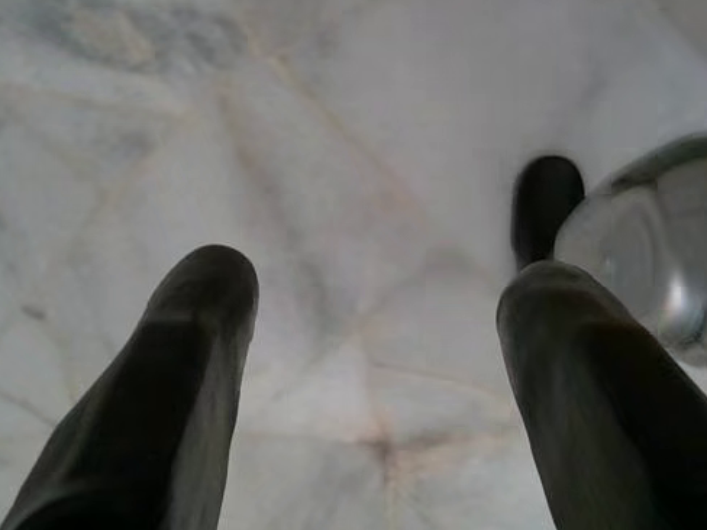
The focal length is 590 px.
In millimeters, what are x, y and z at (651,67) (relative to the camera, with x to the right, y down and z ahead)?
(291, -194, 577)

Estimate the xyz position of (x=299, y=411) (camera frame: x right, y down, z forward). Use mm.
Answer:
(-64, 171, 686)

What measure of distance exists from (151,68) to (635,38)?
504 millimetres

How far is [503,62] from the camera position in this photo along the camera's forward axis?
593mm

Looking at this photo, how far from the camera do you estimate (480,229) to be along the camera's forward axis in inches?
24.61

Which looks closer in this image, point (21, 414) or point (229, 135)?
point (229, 135)

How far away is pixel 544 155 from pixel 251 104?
31.4 cm

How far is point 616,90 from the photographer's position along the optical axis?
58.4 cm

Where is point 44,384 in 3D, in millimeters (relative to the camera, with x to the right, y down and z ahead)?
(-401, 155, 749)

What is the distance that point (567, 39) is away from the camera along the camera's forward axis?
0.582 m

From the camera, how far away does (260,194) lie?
652 millimetres

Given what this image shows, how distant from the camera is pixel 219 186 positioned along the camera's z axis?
2.155 ft

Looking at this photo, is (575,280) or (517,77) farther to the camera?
(517,77)

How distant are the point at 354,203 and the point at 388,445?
0.280m

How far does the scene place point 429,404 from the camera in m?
0.663

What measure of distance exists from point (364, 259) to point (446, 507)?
303 mm

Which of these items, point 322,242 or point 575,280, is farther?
point 322,242

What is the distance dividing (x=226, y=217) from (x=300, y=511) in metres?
0.363

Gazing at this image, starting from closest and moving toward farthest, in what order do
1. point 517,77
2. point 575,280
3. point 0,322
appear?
point 575,280
point 517,77
point 0,322

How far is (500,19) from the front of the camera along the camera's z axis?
587 mm

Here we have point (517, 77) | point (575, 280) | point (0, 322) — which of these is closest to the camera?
point (575, 280)

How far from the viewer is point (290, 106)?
0.631m

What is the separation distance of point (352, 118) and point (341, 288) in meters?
0.186
